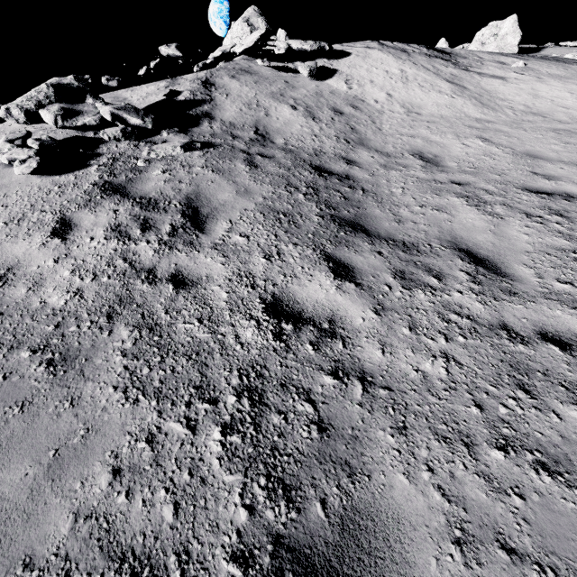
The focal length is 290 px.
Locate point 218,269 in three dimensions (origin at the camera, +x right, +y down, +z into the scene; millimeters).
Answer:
(-894, -248, 3693)

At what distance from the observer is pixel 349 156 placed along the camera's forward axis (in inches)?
279

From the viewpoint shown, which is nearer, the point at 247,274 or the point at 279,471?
the point at 279,471

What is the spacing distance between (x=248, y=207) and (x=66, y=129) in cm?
615

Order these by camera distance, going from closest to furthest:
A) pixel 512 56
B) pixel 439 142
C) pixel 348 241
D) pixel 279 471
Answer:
pixel 279 471 < pixel 348 241 < pixel 439 142 < pixel 512 56

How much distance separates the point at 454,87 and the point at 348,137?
22.4 ft

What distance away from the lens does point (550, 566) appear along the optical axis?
5.43 feet

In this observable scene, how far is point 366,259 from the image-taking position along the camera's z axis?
396 centimetres

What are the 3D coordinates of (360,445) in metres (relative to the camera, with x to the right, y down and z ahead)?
(0.54, 1.19, 2.18)

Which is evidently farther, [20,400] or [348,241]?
[348,241]

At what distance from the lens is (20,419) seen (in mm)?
2270

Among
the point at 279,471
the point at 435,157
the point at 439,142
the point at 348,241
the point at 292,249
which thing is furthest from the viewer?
the point at 439,142

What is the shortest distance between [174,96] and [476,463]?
10.9 meters

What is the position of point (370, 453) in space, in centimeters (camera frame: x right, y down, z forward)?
(61, 122, 213)

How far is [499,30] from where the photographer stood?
70.1 feet

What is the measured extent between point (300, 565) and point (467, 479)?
1259 millimetres

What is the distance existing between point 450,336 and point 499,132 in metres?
8.44

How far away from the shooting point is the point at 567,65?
44.1ft

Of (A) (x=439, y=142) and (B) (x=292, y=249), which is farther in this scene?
(A) (x=439, y=142)

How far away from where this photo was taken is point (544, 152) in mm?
7176

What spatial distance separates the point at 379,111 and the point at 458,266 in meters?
8.14

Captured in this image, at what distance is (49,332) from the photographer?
3.00 meters

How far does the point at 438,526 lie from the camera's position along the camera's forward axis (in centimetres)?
181
